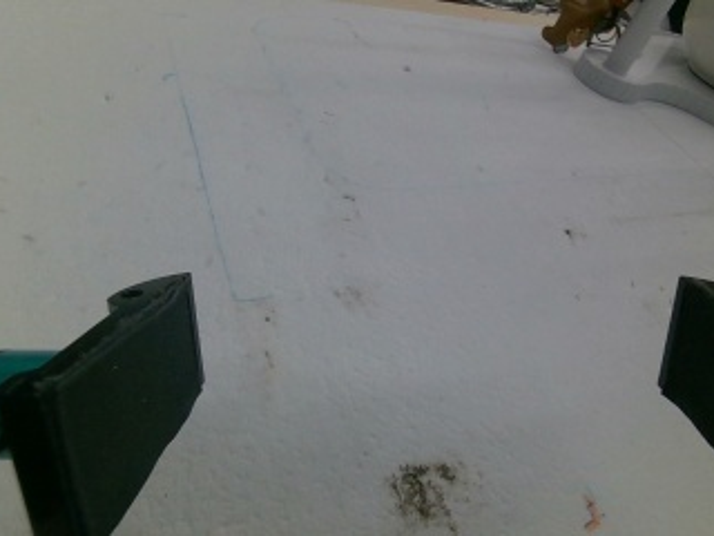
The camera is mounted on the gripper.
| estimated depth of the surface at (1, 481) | 109 millimetres |
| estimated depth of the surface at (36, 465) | 57 millimetres |
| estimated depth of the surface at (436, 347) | 181 millimetres |
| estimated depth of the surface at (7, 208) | 180 millimetres |
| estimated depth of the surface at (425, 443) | 156 millimetres |
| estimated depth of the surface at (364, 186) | 233 millimetres |
